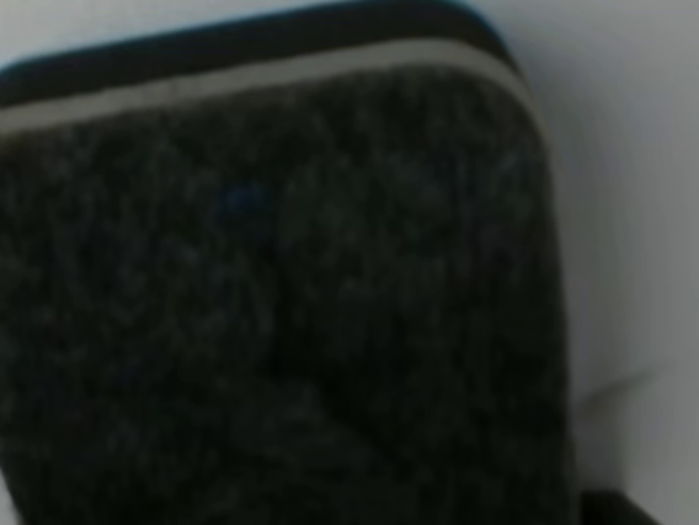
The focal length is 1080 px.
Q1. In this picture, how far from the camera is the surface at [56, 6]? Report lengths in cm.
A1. 8.4 centimeters or so.

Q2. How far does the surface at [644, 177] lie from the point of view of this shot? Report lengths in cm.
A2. The surface at [644, 177] sits about 9.6 centimeters away.

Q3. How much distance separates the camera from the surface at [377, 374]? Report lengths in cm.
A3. Maybe 8.4 centimeters.

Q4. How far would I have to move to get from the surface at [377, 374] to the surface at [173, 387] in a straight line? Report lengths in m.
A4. Close to 0.016 meters.

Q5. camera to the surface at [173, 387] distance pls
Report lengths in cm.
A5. I'd estimate 8.4 centimeters.

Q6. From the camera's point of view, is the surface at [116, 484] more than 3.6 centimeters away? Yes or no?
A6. Yes.

